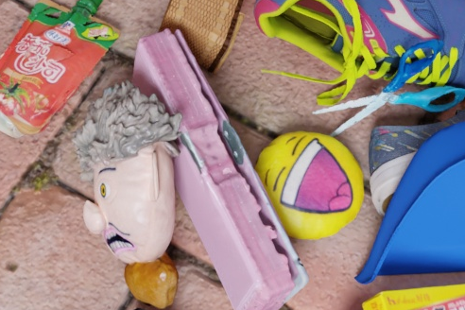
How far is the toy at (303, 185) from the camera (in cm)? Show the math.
Endpoints: (256, 171), (363, 172)
Physical size ≈ 8.7 cm
Apparent size = √((363 − 256)² + (172 − 171)²) = 107 px
Focal length ≈ 870 px
Distance from the camera = focal length × physical size / apparent size = 870 × 8.7 / 107 = 70.7 cm
